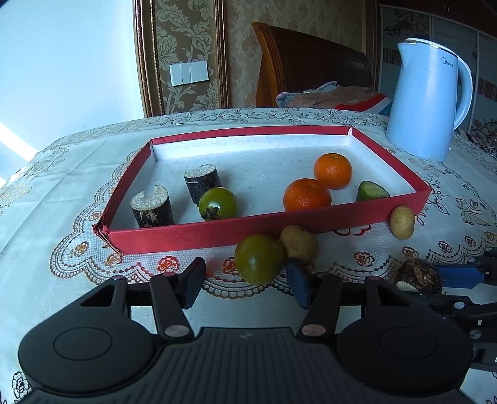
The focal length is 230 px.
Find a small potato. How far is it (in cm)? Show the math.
Location: (299, 244)
Opposite edges: (279, 237), (318, 251)
Apparent size = √((318 − 279)² + (251 − 237)²) = 41 px
Real size ≈ 3.1 cm
Distance = focal length × real size ÷ apparent size = 230 × 3.1 ÷ 41 = 17.4 cm
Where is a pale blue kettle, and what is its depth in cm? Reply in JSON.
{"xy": [430, 103], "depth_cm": 28.7}
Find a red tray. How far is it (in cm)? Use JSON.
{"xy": [193, 238], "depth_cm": 17.1}
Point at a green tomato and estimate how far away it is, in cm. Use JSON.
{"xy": [258, 259], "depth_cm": 14.1}
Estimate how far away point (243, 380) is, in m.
0.041
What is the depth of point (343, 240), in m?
0.187
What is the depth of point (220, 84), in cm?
93.1
